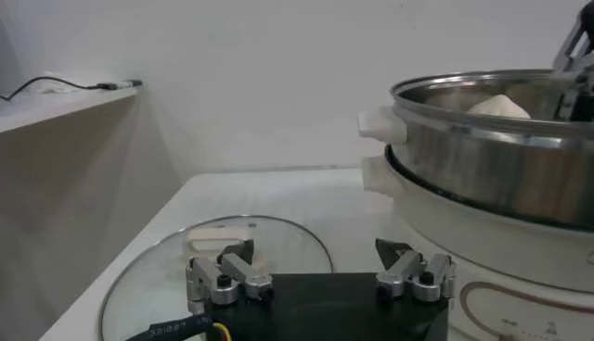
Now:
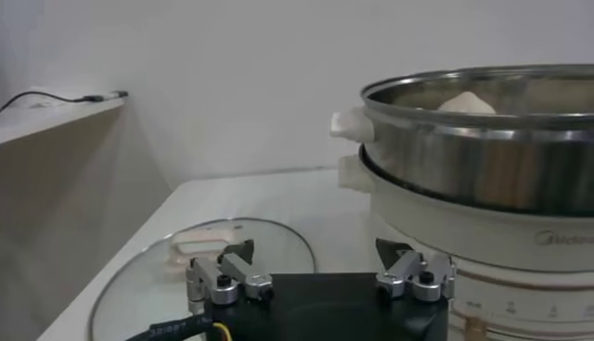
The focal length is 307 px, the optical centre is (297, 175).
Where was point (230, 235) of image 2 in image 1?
[244, 234]
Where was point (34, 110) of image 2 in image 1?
[47, 96]
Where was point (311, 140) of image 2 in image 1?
[326, 137]
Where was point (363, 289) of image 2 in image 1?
on the gripper
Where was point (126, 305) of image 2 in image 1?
[137, 301]
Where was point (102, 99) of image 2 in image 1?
[116, 87]
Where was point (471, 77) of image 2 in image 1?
[507, 79]
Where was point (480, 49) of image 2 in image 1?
[508, 50]
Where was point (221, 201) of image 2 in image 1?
[233, 196]
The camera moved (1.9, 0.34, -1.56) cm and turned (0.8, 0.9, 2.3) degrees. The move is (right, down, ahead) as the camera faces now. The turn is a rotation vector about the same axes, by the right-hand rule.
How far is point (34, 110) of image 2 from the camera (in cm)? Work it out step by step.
Match in image 1: (47, 96)
Lens distortion: small
Corrected for the turn = (47, 96) rotated by (-0.8, -0.9, -2.3) degrees = (37, 110)
Disparity in x = 37 − 34 = 3 px, too small to triangulate
Depth by eye ≈ 57.3 cm
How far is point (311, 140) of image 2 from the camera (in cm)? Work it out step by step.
Match in image 1: (326, 137)
Lens distortion: small
Corrected for the turn = (326, 137) rotated by (-0.8, -0.9, -2.3) degrees = (320, 140)
Disparity in x = 320 − 311 = 9 px, too small to triangulate
Depth by eye ≈ 69.7 cm
